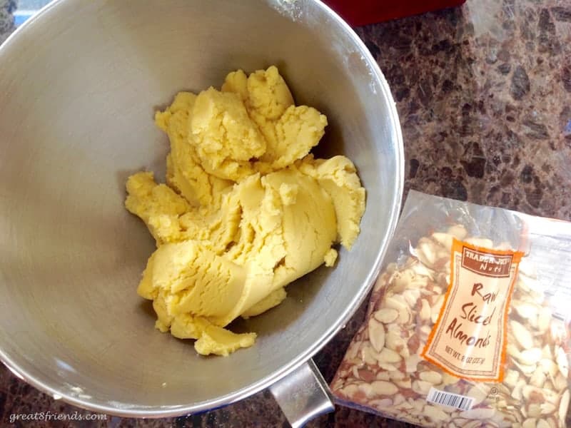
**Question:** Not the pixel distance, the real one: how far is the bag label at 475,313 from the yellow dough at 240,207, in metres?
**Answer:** 0.172 m

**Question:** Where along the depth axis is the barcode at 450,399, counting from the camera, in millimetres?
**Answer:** 497 mm

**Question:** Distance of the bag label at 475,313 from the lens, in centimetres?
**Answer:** 50.4 cm

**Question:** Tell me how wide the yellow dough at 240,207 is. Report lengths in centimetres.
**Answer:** 14.7 cm

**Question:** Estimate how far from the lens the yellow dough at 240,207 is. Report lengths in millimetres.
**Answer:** 489 mm

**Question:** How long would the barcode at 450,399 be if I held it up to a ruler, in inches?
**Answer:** 1.2 in

